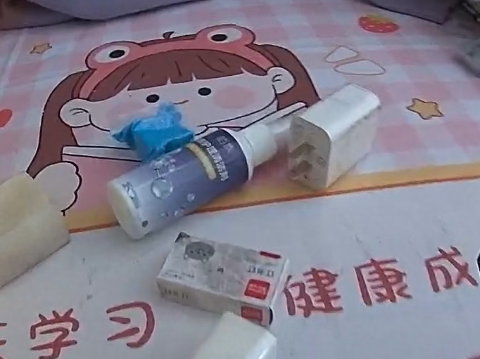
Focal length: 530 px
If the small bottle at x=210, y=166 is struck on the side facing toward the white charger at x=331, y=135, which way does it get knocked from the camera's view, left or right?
left
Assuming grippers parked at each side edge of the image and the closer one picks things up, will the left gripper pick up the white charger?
no
